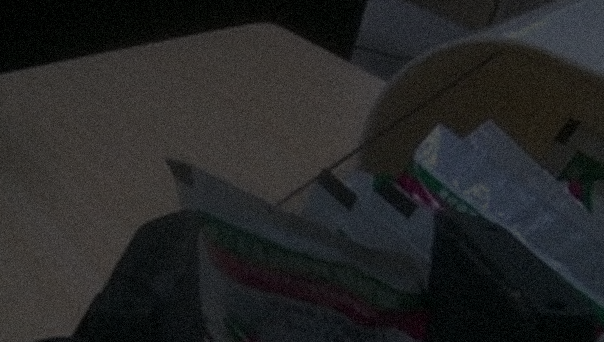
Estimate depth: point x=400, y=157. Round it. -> 20 centimetres
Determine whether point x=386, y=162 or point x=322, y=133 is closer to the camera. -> Point x=386, y=162
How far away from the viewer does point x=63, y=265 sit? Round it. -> 34 centimetres
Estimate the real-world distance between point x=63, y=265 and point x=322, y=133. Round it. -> 25 centimetres
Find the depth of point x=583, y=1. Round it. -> 19 centimetres
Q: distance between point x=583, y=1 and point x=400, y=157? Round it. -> 7 centimetres
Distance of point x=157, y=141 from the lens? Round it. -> 46 centimetres
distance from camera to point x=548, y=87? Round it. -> 21 centimetres
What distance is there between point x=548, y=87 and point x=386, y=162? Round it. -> 7 centimetres
